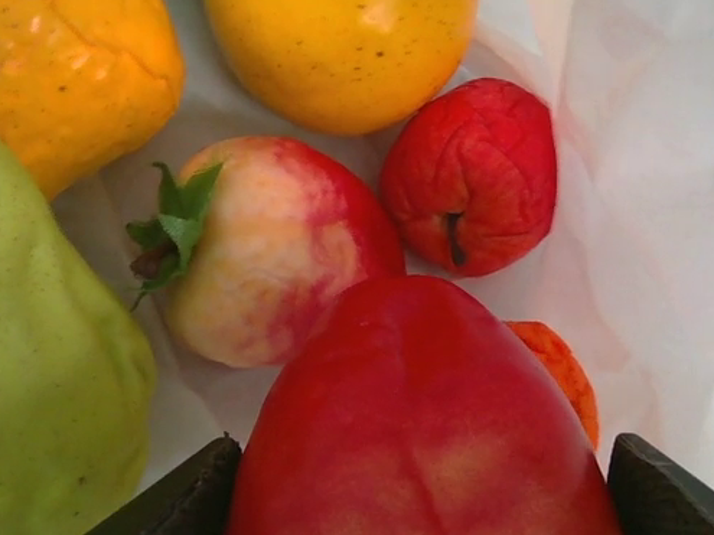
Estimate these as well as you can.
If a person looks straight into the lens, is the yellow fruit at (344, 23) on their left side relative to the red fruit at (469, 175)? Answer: no
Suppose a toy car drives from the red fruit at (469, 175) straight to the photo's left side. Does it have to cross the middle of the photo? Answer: yes
